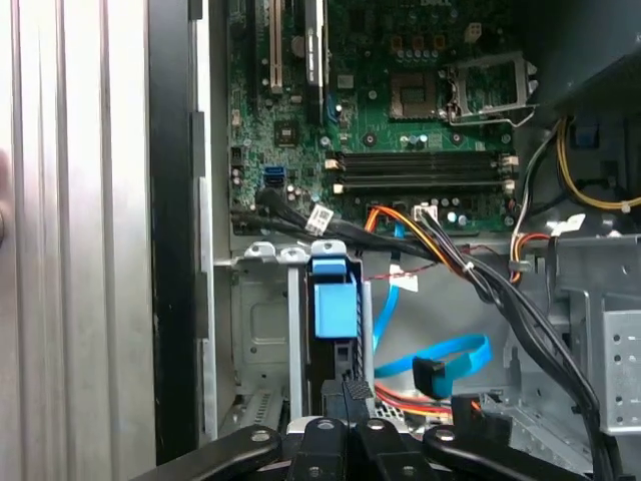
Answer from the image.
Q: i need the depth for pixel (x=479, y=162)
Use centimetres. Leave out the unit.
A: 33.3
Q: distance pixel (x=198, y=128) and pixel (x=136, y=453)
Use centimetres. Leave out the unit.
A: 31.0
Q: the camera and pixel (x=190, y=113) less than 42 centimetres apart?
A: yes
